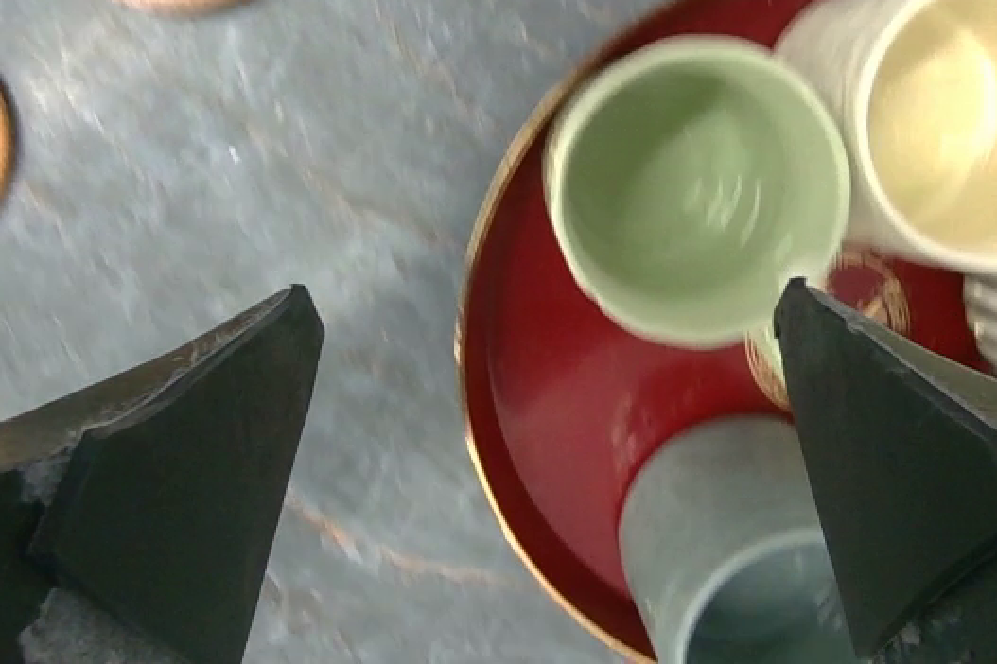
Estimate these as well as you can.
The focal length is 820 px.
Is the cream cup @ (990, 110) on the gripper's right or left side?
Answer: Looks like right.
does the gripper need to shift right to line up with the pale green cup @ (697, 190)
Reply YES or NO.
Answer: YES.
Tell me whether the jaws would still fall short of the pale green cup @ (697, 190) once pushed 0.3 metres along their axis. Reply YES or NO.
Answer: NO.
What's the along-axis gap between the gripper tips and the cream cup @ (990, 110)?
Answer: 0.151 metres more.
